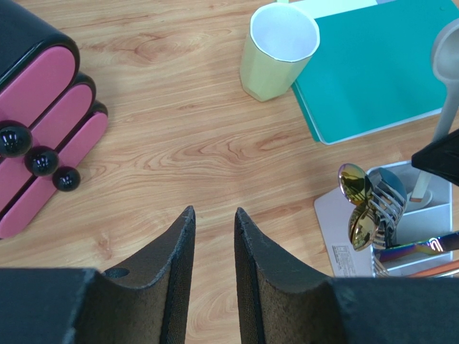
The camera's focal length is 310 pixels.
Centering the tool tip on the cup at 282,39 calls for a sideways translation of 8.6 centimetres right.
The cup at 282,39 lies at roughly 41.0 centimetres from the camera.
